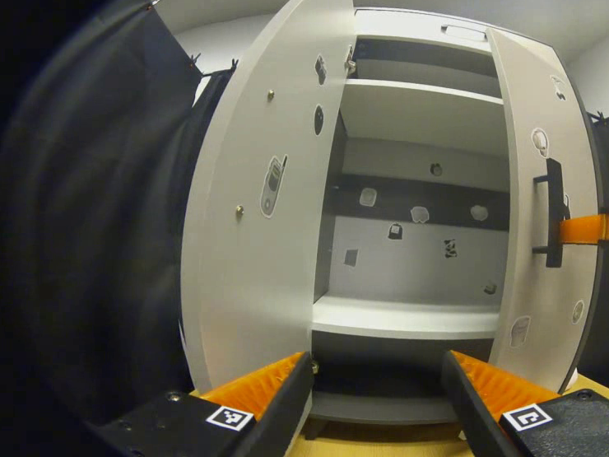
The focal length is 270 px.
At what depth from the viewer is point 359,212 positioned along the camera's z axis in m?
0.625

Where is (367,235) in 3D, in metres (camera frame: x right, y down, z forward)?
(0.150, 0.018, 0.618)

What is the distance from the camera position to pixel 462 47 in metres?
0.359

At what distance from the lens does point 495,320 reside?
357 millimetres

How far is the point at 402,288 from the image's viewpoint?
0.592 meters

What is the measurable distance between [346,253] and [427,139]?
1.247 ft

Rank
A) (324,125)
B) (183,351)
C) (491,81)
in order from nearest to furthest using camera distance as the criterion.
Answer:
(324,125)
(491,81)
(183,351)

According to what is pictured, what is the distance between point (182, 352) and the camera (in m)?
0.846

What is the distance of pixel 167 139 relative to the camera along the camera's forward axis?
872 mm

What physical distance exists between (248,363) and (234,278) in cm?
8.2

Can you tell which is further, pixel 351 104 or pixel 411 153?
pixel 411 153

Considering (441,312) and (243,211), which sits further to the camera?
(441,312)

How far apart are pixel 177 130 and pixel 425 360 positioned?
1222 millimetres

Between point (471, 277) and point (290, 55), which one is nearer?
point (290, 55)

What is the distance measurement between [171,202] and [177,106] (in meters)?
0.435

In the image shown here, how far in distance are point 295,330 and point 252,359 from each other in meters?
0.117

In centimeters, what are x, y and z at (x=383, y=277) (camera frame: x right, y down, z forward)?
(18.8, 13.7, 60.4)

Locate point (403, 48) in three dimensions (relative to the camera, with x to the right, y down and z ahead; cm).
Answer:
(18.0, -45.8, 42.7)

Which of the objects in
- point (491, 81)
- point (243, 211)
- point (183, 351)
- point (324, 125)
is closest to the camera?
point (243, 211)

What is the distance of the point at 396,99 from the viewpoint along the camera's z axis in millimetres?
427

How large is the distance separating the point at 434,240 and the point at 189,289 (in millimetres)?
581

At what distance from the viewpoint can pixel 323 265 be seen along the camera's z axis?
55.7 cm

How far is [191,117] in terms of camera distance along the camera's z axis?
960 millimetres
